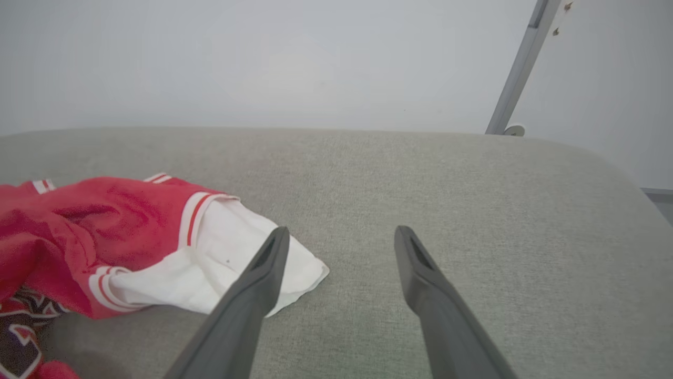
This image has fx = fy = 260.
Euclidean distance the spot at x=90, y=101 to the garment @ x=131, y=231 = 539 millimetres
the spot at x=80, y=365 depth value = 175 millimetres
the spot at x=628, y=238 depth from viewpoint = 237 millimetres
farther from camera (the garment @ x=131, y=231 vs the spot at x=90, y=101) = the spot at x=90, y=101
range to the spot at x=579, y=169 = 312 millimetres
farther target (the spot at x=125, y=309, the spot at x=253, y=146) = the spot at x=253, y=146
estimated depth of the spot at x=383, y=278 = 209 millimetres
